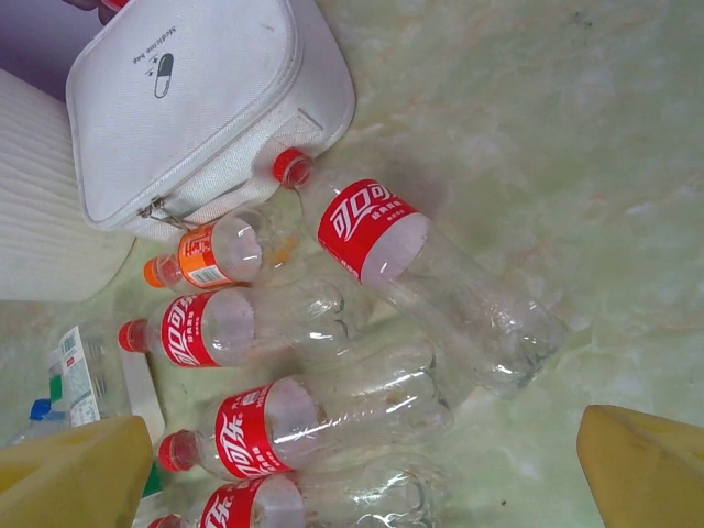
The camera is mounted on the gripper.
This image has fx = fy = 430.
To face the white case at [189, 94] head-on, the hand should translate 134 millimeters left and 54 millimeters up.
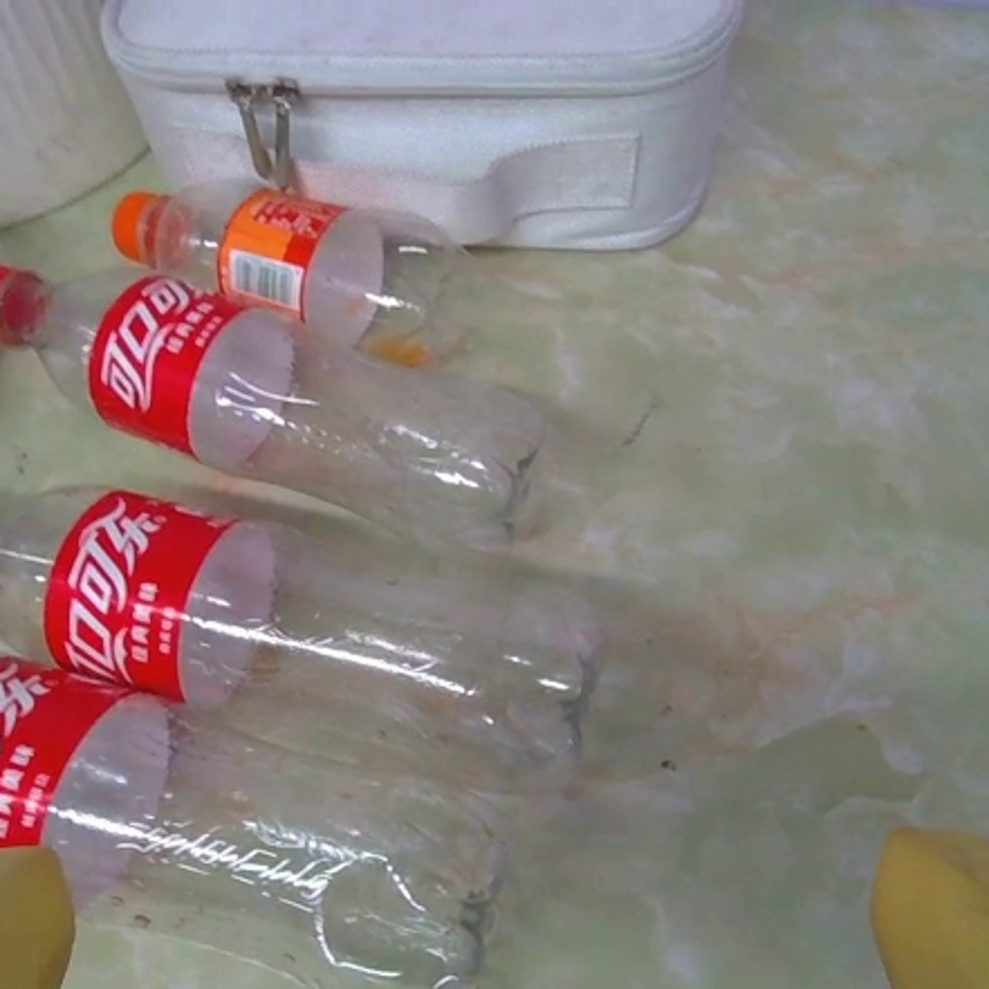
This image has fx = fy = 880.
To face the white case at [514, 122] head-on, the hand should translate 22 millimeters right and 78 millimeters up.
